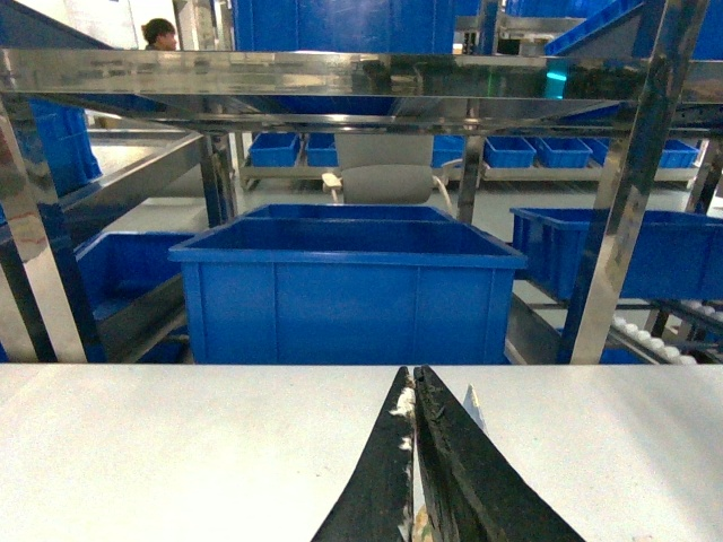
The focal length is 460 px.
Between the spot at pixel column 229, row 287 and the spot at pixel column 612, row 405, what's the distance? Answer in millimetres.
~485 mm
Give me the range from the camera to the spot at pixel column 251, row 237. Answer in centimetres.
~91.8 cm
